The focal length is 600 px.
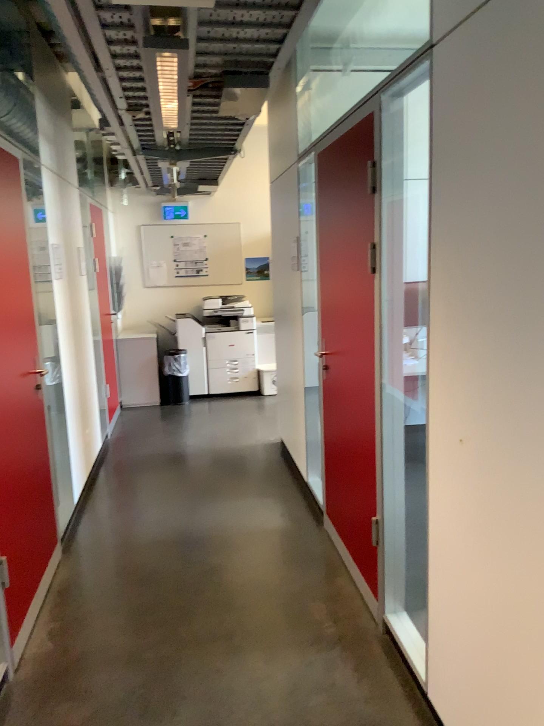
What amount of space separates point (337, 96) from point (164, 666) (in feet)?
10.0

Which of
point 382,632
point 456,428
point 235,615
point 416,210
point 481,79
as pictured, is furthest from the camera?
point 235,615

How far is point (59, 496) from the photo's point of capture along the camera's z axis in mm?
3420

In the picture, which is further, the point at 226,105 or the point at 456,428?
the point at 226,105

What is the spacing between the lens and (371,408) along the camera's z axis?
8.20ft

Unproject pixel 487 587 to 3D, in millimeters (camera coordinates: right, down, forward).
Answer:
(562, 602, 1559)

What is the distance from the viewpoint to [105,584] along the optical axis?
2.99 metres

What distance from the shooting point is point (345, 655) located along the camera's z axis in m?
2.40

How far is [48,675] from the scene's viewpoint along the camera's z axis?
2.34m

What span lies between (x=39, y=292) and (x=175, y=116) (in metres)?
1.22

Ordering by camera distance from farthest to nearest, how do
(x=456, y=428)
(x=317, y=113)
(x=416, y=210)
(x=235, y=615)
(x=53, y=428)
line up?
(x=317, y=113) > (x=53, y=428) > (x=235, y=615) > (x=416, y=210) > (x=456, y=428)

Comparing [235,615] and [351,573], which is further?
[351,573]

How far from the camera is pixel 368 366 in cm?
249

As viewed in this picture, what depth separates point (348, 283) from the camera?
8.64 feet

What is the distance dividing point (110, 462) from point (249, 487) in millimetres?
1262

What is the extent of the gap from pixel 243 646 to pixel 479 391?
5.20 feet

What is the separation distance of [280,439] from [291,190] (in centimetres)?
202

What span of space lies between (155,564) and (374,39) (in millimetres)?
3699

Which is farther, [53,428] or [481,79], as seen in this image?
[53,428]

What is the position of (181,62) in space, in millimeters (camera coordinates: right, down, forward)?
(-327, -1069, 2197)

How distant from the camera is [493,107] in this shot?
1391 mm

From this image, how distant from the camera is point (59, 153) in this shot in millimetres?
3914

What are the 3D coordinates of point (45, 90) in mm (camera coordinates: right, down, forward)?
(-1350, -1581, 3598)
